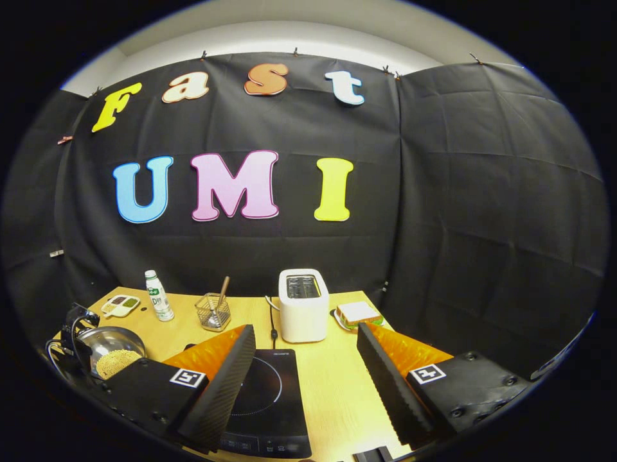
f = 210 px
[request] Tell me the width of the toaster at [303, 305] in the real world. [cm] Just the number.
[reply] 11.9
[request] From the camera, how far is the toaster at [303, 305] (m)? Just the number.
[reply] 0.466
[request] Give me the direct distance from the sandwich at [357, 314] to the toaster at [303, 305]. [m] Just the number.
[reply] 0.201
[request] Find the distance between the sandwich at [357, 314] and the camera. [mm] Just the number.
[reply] 556
